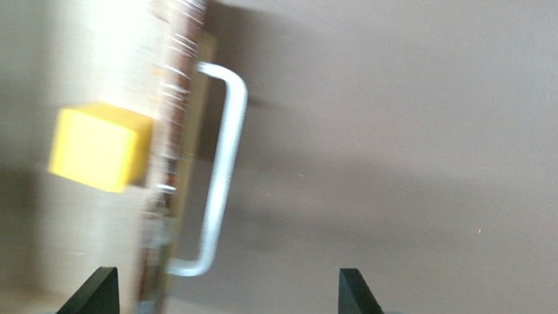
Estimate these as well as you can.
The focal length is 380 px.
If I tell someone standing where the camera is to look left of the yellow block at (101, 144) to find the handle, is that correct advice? no
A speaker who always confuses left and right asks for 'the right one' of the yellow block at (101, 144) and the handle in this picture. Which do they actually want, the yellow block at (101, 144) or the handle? the yellow block
